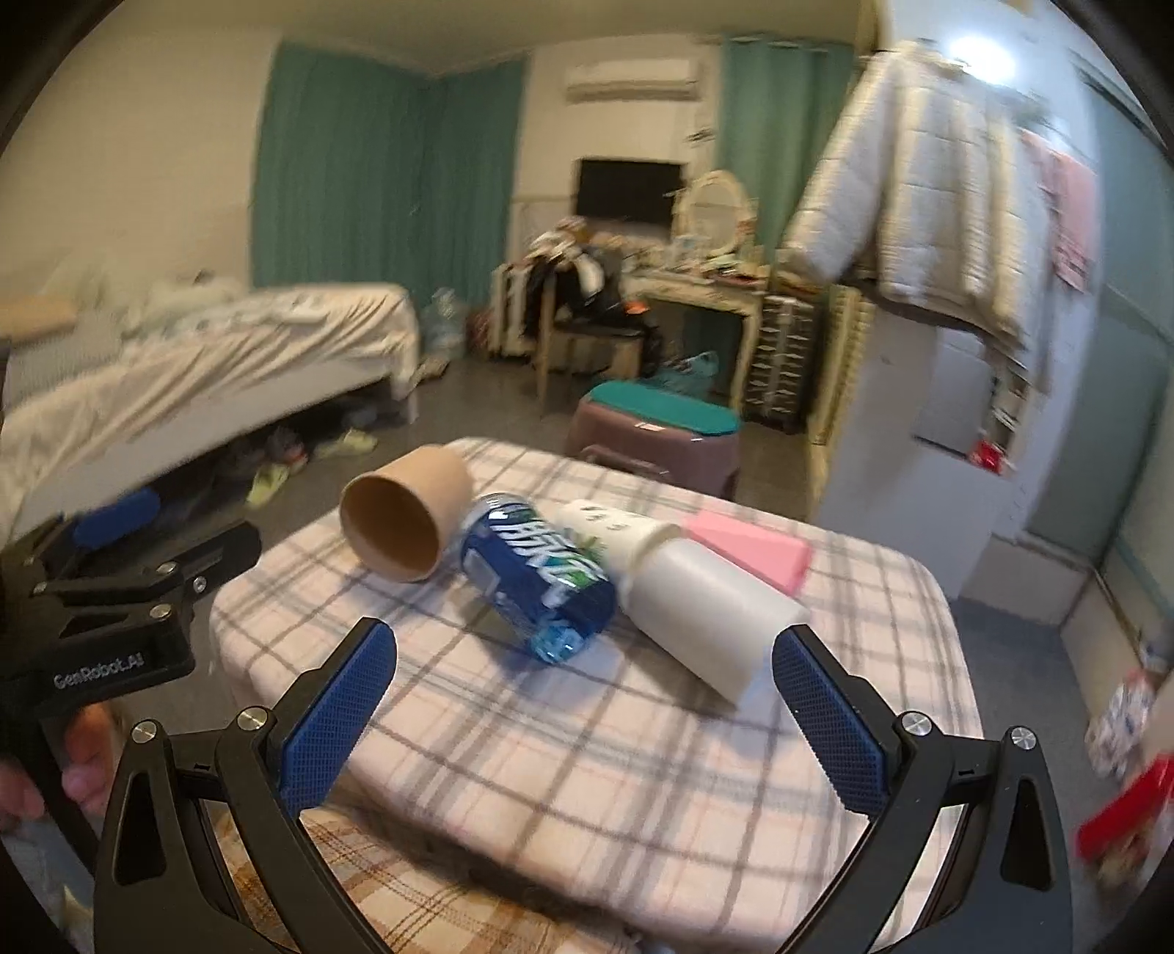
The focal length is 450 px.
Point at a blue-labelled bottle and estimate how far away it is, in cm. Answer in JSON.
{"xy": [536, 577], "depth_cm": 24.8}
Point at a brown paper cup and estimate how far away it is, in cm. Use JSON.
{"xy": [401, 511], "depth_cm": 36.9}
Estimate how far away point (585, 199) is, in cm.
251.8
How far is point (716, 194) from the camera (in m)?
2.146
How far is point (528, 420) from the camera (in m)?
2.054
